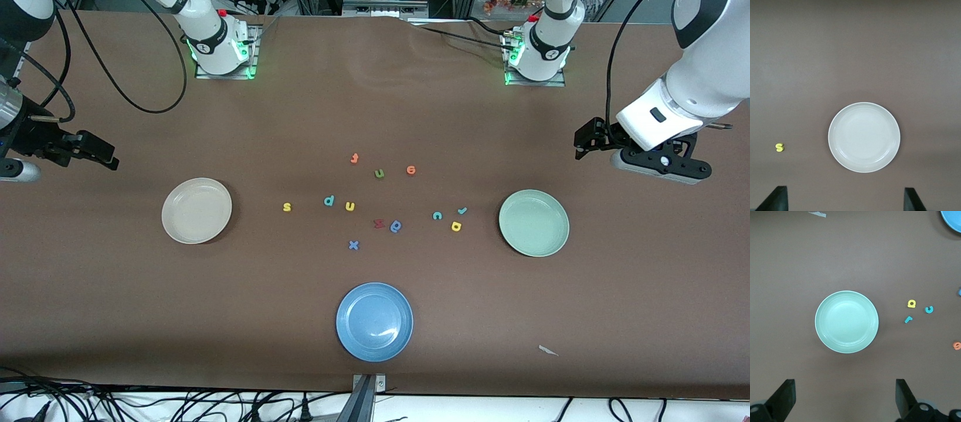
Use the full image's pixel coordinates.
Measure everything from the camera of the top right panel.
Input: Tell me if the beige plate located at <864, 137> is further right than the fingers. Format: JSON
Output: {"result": true}
